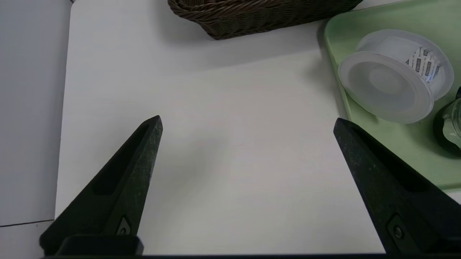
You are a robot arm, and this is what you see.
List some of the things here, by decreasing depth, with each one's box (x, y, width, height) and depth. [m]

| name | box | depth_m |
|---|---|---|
| green tray | [325, 0, 136, 190] | 0.333 |
| brown wicker basket | [168, 0, 194, 40] | 0.298 |
| clear glass jar | [442, 99, 19, 51] | 0.255 |

